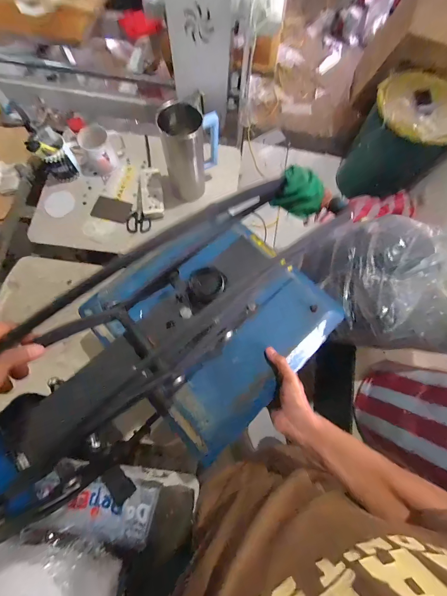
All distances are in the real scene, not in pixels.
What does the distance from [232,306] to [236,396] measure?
159mm

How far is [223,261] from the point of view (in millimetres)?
471

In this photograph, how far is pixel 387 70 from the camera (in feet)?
4.271

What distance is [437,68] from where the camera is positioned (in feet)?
3.845

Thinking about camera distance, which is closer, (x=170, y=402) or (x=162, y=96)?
(x=170, y=402)

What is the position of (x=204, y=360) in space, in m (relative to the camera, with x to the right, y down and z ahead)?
(-0.033, 0.108, 0.451)

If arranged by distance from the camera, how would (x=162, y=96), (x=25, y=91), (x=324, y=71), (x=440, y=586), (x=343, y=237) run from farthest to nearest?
(x=324, y=71) → (x=162, y=96) → (x=25, y=91) → (x=343, y=237) → (x=440, y=586)

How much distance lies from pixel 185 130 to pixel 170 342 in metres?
0.468

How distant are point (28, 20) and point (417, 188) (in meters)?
1.827

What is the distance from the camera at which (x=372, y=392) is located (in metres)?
0.904

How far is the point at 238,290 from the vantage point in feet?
1.575

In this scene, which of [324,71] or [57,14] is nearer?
[57,14]

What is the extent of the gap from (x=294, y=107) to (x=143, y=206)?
5.976 feet

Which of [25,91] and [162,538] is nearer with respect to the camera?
[162,538]

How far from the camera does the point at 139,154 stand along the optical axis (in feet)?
2.549

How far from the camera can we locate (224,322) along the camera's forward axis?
1.536ft

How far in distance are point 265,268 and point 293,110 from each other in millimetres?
2014

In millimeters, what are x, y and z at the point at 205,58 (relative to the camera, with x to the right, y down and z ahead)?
(-50, -648, 700)

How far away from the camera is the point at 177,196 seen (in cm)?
77.1

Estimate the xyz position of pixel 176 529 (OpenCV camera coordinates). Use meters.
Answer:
(-0.098, 0.479, 0.537)

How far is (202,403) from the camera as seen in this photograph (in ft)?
1.435

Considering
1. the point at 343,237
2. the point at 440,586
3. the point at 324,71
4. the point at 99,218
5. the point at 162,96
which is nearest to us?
the point at 440,586

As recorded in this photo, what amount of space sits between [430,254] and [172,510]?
87.8 cm
